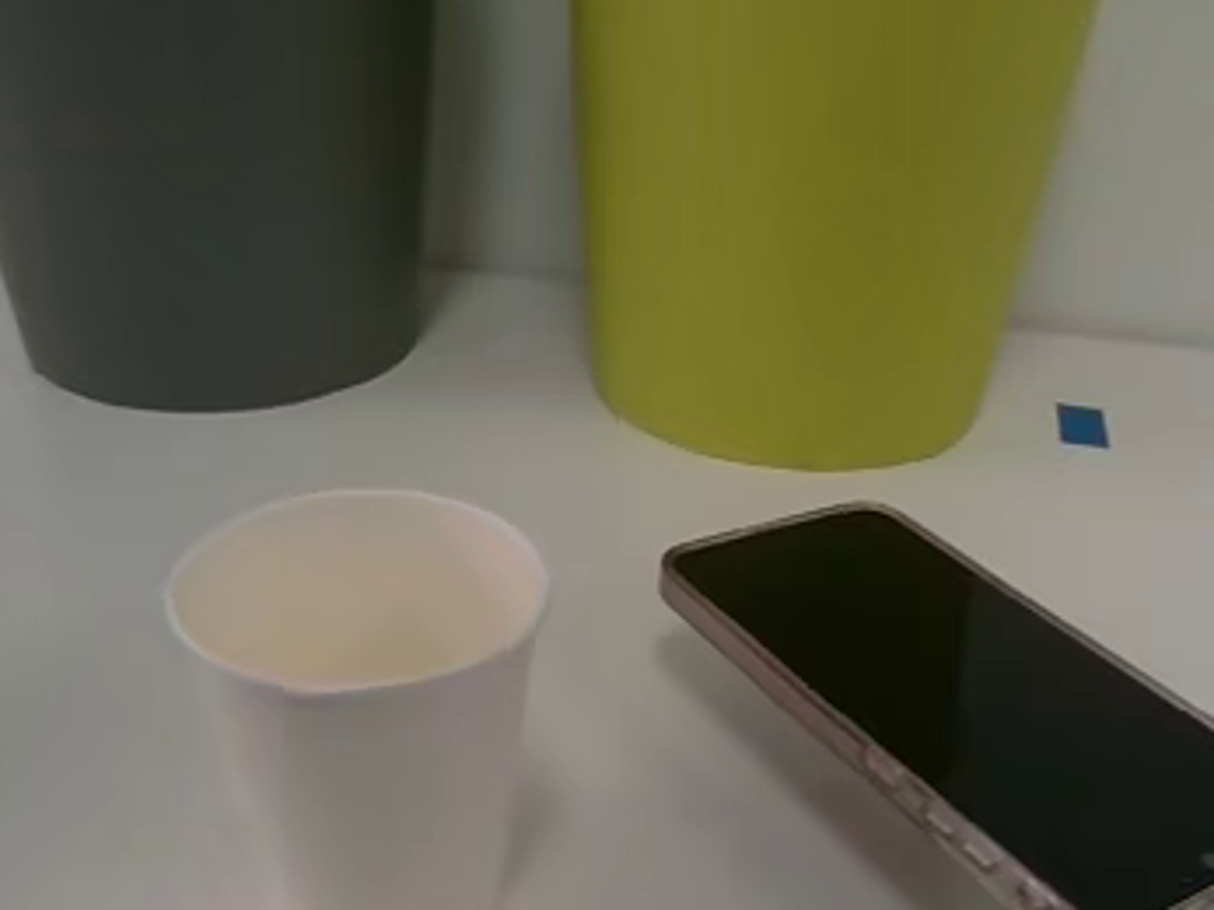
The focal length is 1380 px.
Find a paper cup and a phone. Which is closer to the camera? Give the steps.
Paper cup: at (369, 694), depth ≈ 23.6 cm
Phone: at (1110, 813), depth ≈ 28.8 cm
Depths: 23.6 < 28.8
Closer to the camera: paper cup
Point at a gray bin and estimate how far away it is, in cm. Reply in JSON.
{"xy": [183, 26], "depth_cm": 43.3}
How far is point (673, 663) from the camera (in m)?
0.391
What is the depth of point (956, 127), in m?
0.437
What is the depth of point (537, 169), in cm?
62.8
